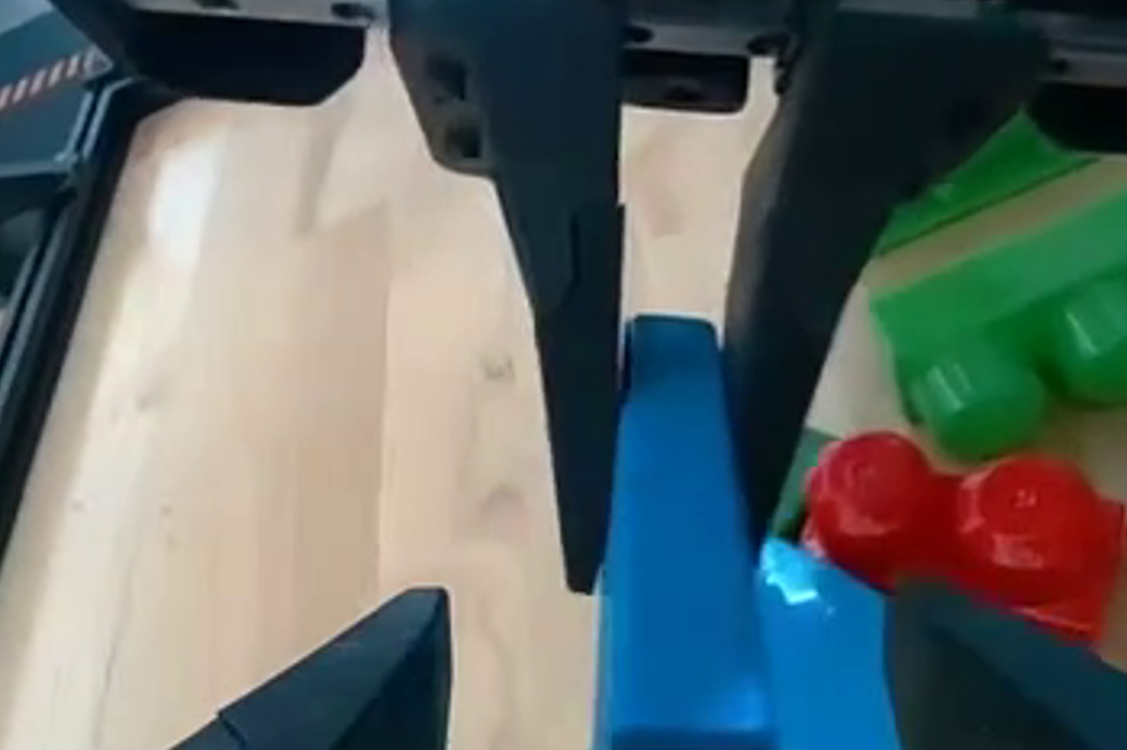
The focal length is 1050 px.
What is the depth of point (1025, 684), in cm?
7.8
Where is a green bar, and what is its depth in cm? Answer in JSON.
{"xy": [1064, 310], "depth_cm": 23.6}
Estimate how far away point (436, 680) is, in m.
0.084
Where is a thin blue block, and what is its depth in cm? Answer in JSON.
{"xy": [684, 725], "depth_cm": 8.8}
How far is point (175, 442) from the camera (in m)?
0.380
